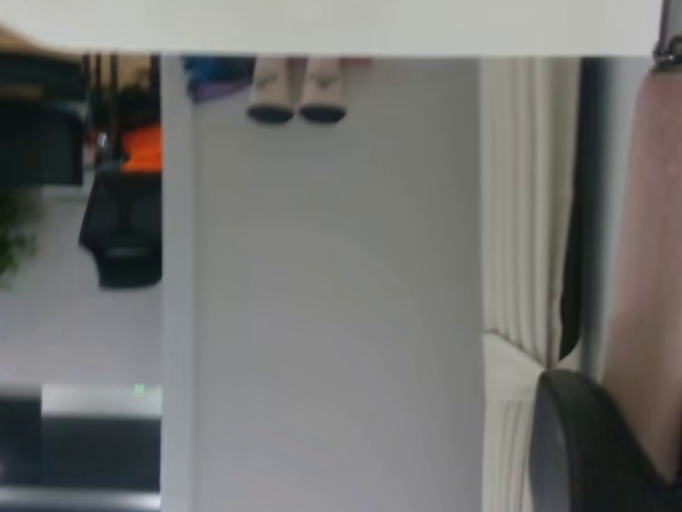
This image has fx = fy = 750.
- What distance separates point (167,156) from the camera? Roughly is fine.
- Looks like 171 cm.
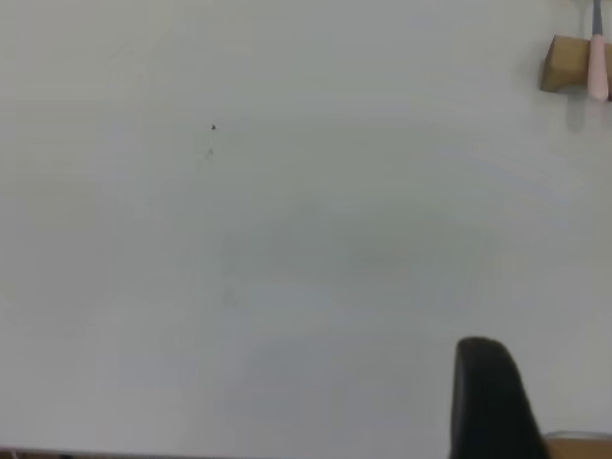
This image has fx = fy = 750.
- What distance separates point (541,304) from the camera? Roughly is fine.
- Looks like 50 cm.
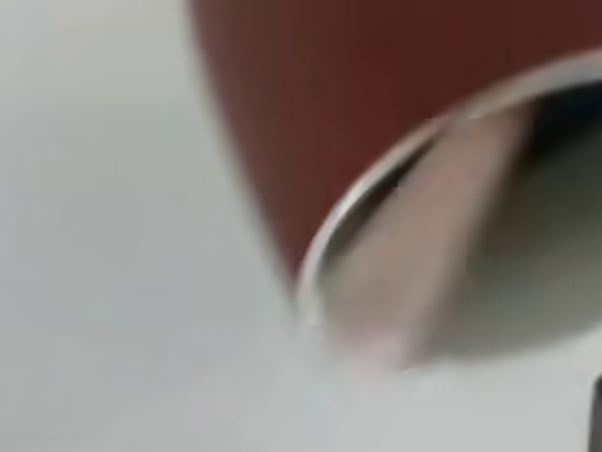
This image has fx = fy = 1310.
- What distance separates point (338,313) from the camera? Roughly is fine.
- Looks like 23 cm.
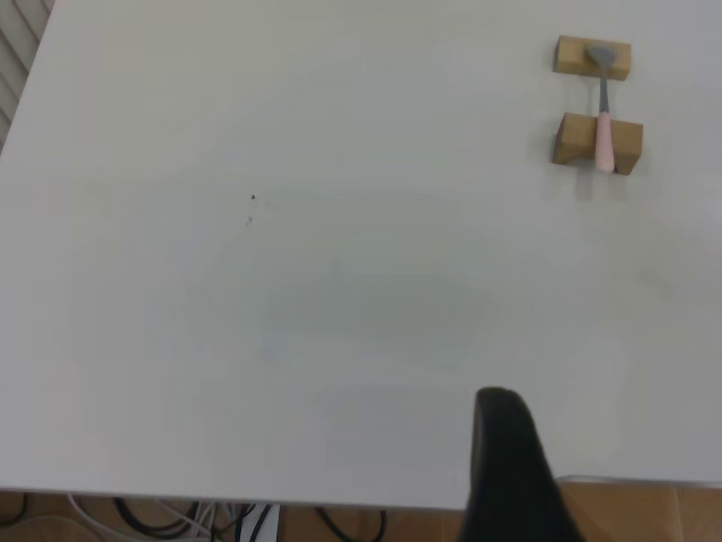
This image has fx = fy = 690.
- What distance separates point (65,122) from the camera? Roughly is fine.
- Looks like 61 cm.
